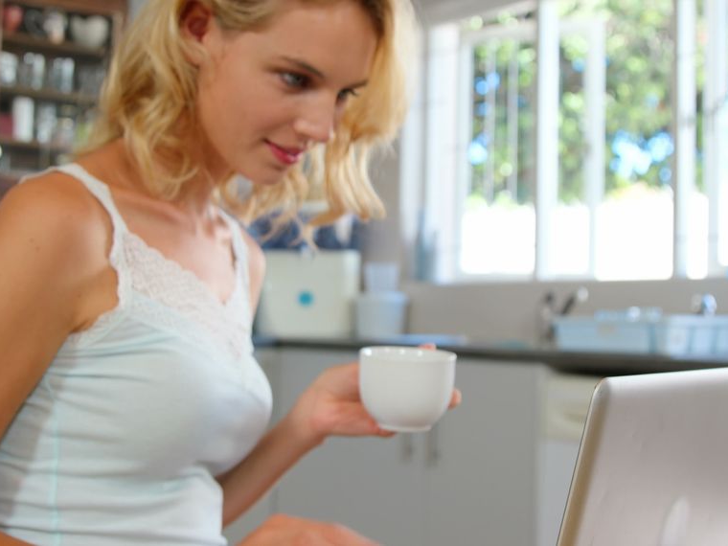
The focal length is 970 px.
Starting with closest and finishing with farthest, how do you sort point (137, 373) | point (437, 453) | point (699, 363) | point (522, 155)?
point (137, 373)
point (699, 363)
point (437, 453)
point (522, 155)

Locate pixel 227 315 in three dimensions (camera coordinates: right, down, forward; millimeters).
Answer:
(-167, 52, 1195)

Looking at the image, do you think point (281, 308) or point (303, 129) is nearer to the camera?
point (303, 129)

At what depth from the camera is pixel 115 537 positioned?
1014mm

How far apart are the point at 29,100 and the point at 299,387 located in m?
1.40

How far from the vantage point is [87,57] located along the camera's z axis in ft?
11.7

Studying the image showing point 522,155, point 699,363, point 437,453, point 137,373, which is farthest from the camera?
point 522,155

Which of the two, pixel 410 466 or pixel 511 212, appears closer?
pixel 410 466

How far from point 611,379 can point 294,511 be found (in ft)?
8.56

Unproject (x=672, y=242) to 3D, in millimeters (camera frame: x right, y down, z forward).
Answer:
(933, -91, 2933)

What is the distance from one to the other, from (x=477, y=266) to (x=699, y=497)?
2.94 metres

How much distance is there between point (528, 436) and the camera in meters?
2.43

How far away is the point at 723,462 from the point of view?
29.6 inches

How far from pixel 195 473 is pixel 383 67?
57cm

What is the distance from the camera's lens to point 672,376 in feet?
2.18

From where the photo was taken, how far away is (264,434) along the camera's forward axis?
1310 mm

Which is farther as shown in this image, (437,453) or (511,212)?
(511,212)

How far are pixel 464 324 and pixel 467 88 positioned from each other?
97 cm

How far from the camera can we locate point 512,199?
358 centimetres

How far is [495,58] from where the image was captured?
146 inches

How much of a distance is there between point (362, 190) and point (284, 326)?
2.20m

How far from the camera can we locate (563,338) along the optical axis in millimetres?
2718

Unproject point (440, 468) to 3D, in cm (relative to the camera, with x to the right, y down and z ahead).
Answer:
(21, 53, 265)
